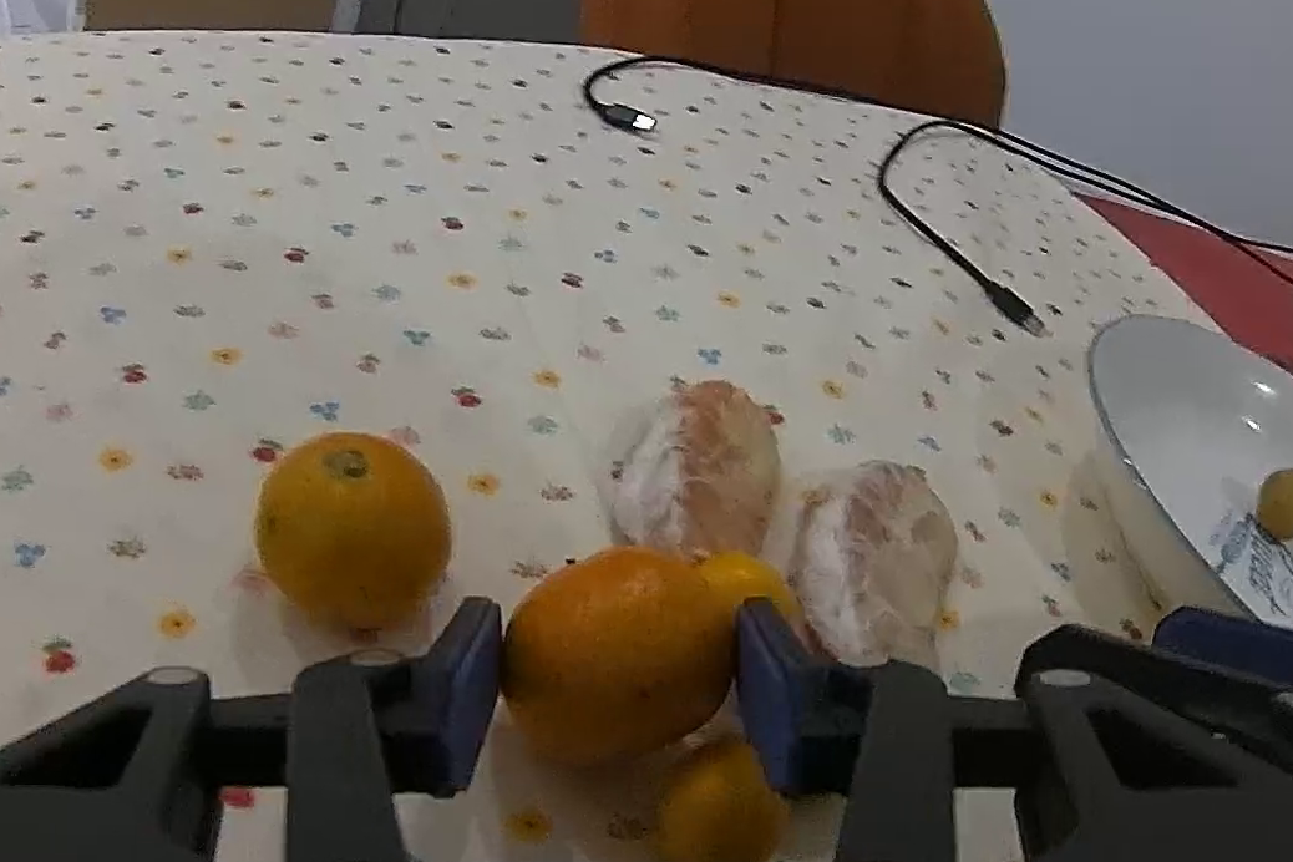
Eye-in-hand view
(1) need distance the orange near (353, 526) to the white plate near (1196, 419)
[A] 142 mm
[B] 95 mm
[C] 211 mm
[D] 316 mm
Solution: D
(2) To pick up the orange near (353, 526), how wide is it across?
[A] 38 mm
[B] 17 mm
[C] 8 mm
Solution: A
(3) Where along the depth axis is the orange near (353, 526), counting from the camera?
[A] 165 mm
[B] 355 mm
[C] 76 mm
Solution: A
